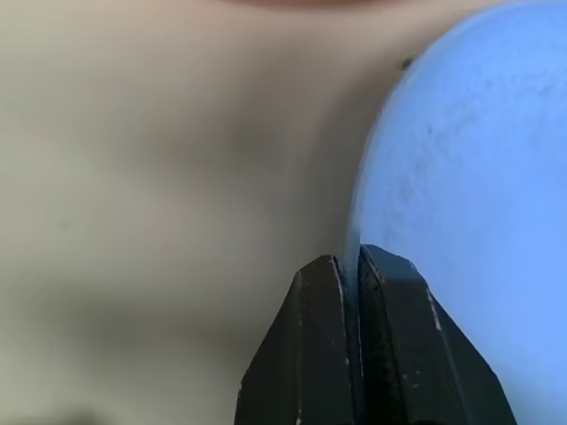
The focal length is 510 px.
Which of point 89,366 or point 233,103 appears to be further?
point 233,103

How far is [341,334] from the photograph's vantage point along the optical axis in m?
0.068

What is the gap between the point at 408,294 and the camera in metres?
0.075

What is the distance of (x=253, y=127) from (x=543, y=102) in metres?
0.085

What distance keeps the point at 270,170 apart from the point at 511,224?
6.4 cm

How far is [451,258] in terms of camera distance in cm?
12.2

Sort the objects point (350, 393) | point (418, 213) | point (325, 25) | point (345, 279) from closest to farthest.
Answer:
point (350, 393) → point (345, 279) → point (418, 213) → point (325, 25)

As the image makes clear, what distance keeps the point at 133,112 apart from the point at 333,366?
93 mm

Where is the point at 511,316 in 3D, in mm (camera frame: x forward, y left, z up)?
(121, -55, -25)

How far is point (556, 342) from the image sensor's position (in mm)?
121

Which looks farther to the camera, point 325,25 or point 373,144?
point 325,25

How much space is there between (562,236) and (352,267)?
71 millimetres

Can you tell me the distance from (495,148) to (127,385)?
0.363ft

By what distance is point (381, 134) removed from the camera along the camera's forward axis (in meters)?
0.125

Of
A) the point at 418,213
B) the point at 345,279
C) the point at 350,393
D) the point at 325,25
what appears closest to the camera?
the point at 350,393

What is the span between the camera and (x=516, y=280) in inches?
4.95

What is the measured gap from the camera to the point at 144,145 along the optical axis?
0.424 ft

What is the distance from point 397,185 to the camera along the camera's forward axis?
0.124 meters

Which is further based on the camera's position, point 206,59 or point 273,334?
point 206,59

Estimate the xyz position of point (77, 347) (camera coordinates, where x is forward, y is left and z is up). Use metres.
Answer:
(0.108, 0.044, -0.029)

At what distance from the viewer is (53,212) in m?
0.118

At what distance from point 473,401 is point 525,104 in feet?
0.363

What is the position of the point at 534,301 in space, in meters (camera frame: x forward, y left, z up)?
(0.125, -0.063, -0.022)
